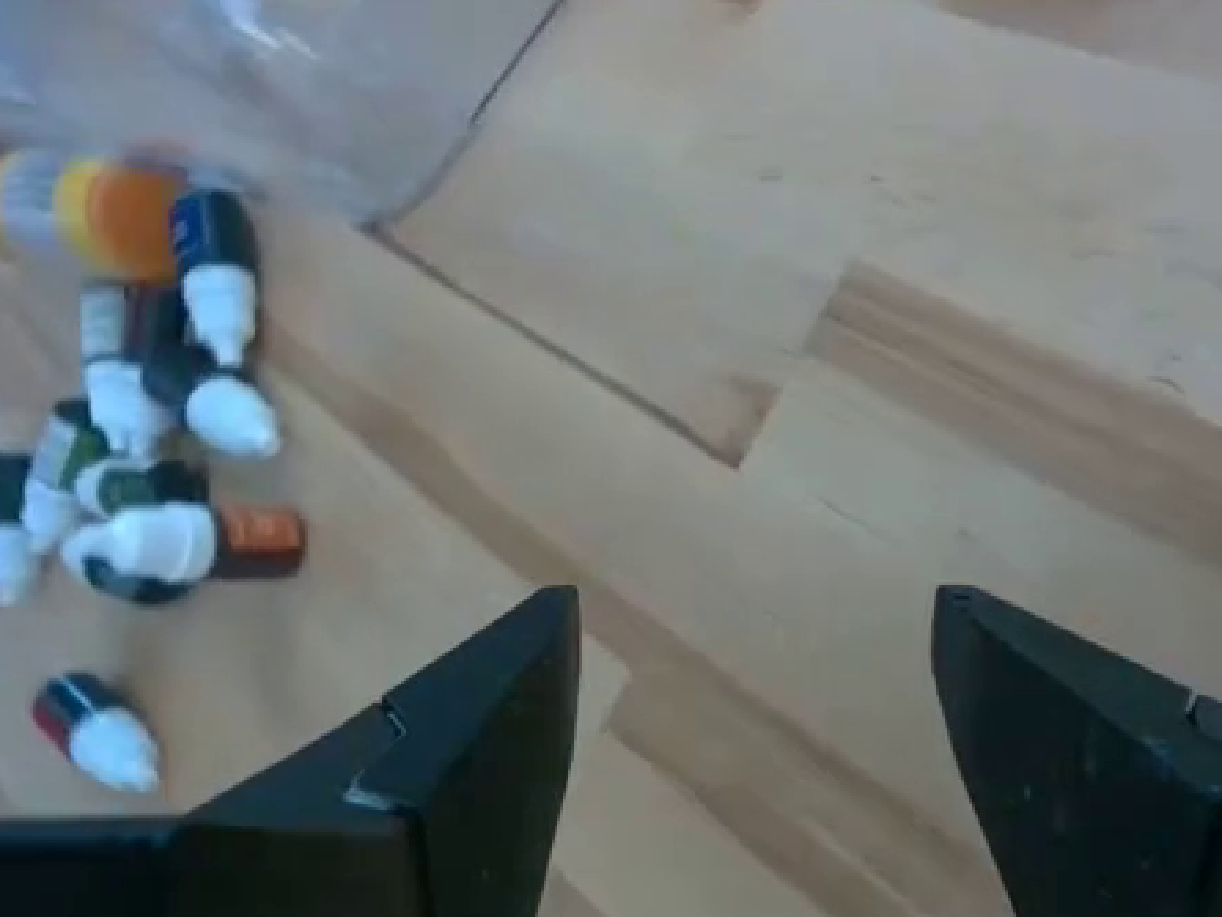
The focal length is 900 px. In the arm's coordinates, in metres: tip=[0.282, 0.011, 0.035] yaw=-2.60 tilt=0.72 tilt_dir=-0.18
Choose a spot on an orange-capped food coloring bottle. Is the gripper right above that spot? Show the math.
Orange-capped food coloring bottle: at (64, 210)
Going straight down, the gripper lands at: (909, 617)
Gap right in the picture: about -0.215 m
Gap up in the picture: about 0.102 m
Picture right, in the arm's axes = (cos(yaw), sin(yaw)) = (cos(-2.60), sin(-2.60)) = (-0.857, -0.516)
Picture up, in the arm's axes = (-sin(yaw), cos(yaw)) = (0.516, -0.857)
Move = gap right * picture right + gap up * picture up = -0.215 * (-0.857, -0.516) + 0.102 * (0.516, -0.857) = (0.237, 0.024) m
Goal = tip + move = (0.282, 0.011) + (0.237, 0.024) = (0.519, 0.035) m
Distance to move = sqrt(0.237^2 + 0.024^2) = 0.238 m
Lined up (within 0.02 m)? 0.238 >= 0.02, so no
